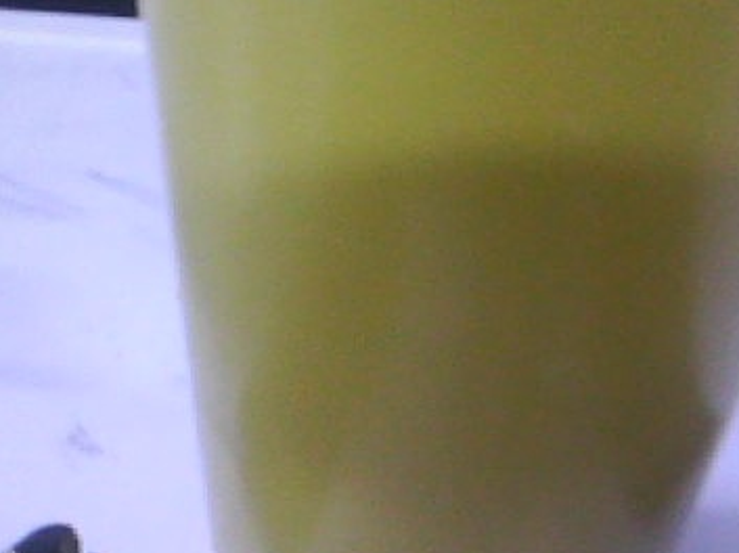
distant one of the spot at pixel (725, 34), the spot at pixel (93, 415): spot at pixel (93, 415)
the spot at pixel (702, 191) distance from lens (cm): 7.8
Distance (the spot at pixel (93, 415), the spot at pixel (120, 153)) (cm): 9.5
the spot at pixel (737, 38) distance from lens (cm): 7.1
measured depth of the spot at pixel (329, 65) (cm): 6.8
